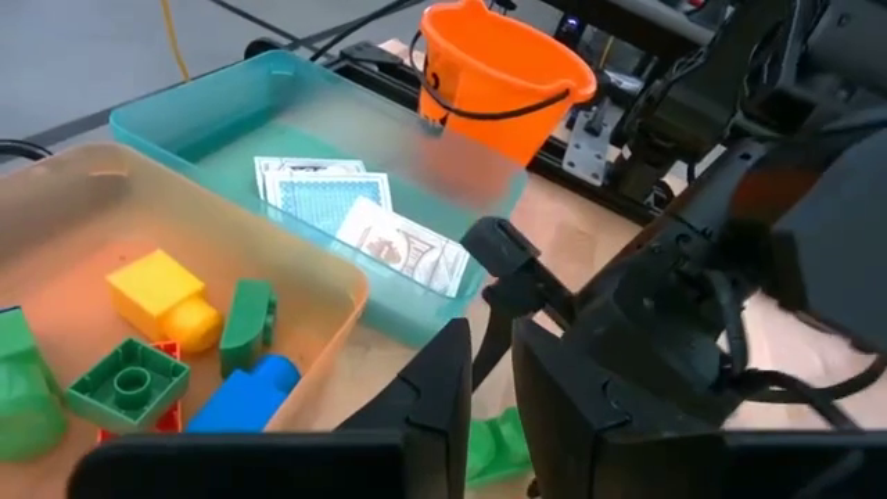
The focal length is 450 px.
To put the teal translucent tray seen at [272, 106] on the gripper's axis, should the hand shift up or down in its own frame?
To aim directly at the teal translucent tray seen at [272, 106], the end effector must shift, in its own frame, up.

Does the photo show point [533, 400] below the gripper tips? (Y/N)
Y.

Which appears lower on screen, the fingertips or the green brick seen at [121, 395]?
The green brick seen at [121, 395] is lower in the shot.

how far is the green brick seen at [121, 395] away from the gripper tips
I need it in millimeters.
Right now, the green brick seen at [121, 395] is 171 millimeters from the gripper tips.

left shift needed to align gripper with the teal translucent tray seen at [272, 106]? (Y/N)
Y

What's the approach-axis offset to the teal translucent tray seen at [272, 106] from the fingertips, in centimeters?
The axial distance from the jaws to the teal translucent tray seen at [272, 106] is 34 centimeters.

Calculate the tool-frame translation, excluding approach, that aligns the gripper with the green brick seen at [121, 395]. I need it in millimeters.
Aligning the claw with the green brick seen at [121, 395] in the end effector's frame takes 148 millimeters to the left and 65 millimeters down.

